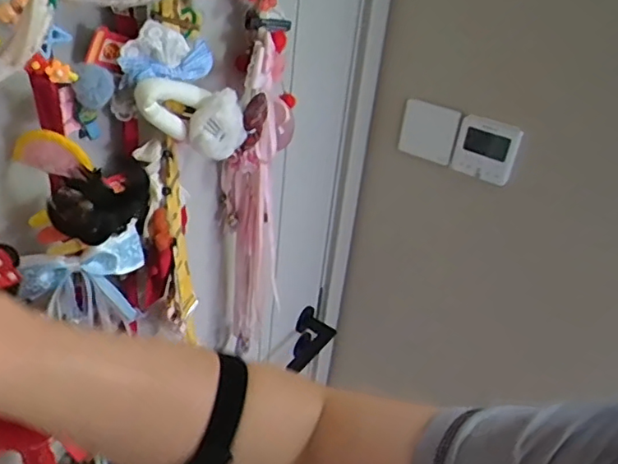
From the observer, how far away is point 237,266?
70.2 centimetres

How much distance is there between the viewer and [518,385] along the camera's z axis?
1207 millimetres

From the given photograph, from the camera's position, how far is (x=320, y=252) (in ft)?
3.428

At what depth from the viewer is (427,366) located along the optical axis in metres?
1.231

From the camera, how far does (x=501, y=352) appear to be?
117.8 centimetres

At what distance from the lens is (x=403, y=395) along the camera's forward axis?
127.0 cm

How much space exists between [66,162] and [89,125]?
0.034 m

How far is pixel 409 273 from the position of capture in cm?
111.5

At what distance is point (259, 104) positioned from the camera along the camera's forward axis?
0.509 m

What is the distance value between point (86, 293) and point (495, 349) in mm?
938

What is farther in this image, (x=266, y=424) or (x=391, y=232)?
(x=391, y=232)

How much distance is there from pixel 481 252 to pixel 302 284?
33.5cm

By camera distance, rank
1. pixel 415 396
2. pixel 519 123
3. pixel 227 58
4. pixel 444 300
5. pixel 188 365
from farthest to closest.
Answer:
pixel 415 396
pixel 444 300
pixel 519 123
pixel 227 58
pixel 188 365

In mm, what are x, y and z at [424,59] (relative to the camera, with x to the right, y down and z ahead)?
(158, -235, 766)

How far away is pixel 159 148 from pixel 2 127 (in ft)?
0.405

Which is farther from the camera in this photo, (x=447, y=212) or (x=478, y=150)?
(x=447, y=212)

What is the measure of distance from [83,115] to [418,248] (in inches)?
30.31

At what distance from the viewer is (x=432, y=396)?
4.096 feet

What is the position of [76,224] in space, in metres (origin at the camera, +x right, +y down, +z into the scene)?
(-0.170, -0.006, 0.411)

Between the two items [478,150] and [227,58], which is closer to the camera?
[227,58]

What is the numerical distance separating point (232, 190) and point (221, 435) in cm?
35.0

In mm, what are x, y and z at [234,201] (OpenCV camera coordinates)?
(-87, -35, 656)

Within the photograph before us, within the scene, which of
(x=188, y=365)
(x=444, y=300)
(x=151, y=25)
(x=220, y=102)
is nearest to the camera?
(x=188, y=365)
